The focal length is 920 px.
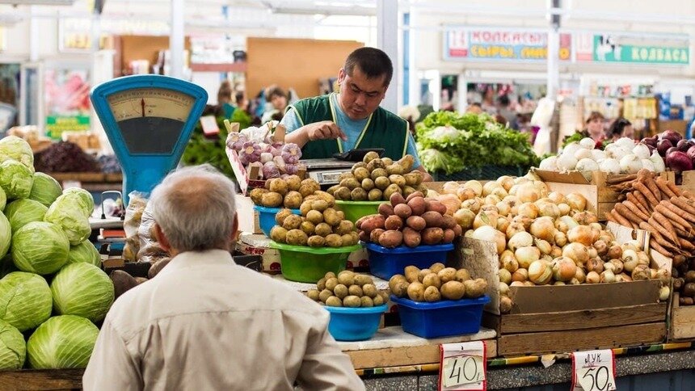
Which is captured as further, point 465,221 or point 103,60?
point 103,60

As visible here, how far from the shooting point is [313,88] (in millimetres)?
11461

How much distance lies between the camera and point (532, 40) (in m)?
17.4

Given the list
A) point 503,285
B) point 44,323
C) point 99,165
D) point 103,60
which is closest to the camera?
point 44,323

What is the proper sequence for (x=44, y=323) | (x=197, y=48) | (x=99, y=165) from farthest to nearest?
(x=197, y=48), (x=99, y=165), (x=44, y=323)

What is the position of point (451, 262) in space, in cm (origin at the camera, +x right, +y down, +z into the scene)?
(41, 26, 362)

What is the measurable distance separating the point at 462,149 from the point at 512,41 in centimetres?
1092

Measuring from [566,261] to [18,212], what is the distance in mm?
1988

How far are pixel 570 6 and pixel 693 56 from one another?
369 centimetres

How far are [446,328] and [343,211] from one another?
66cm

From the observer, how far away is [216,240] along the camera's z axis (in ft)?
6.42

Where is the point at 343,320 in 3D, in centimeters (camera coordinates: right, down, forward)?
(-1, 42, 311)

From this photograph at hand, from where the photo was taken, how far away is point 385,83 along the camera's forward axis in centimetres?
424

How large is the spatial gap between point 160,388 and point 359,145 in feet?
8.72

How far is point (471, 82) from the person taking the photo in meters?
16.9

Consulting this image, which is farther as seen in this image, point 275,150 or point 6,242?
point 275,150

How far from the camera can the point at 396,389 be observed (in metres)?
3.15

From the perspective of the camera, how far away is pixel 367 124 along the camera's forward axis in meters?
4.44

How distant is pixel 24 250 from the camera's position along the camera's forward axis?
9.39 ft

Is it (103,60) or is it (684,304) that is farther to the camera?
(103,60)

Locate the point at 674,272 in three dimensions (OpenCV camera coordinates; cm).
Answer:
(133, 31, 375)

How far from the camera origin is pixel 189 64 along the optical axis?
12.4 meters

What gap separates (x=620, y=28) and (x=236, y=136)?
16.1 m
